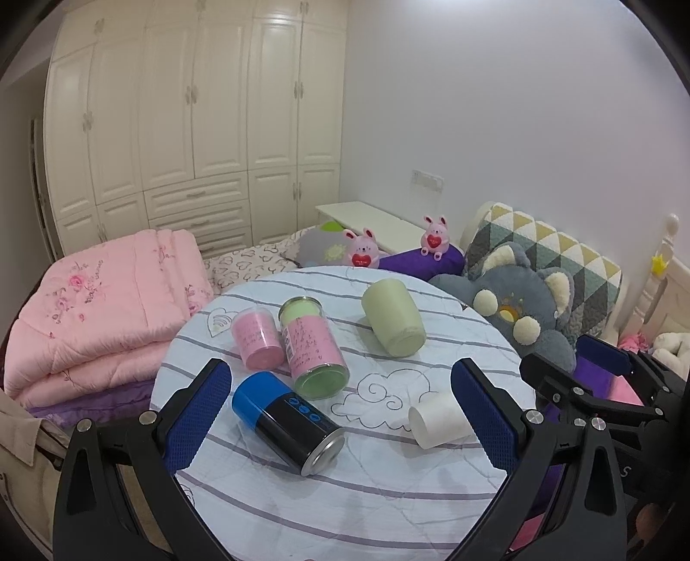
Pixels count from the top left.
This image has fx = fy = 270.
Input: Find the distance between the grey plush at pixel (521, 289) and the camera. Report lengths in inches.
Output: Roughly 28.5 inches.
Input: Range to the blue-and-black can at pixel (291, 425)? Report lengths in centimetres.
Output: Approximately 21.2 centimetres.
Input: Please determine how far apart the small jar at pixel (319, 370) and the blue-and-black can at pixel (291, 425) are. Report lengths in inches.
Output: About 3.0 inches apart.
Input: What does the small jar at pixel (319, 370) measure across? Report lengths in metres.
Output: 0.061 metres, roughly.
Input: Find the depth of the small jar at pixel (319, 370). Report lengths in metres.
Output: 0.279 metres.
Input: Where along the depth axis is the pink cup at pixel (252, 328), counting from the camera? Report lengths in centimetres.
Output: Its depth is about 32.5 centimetres.
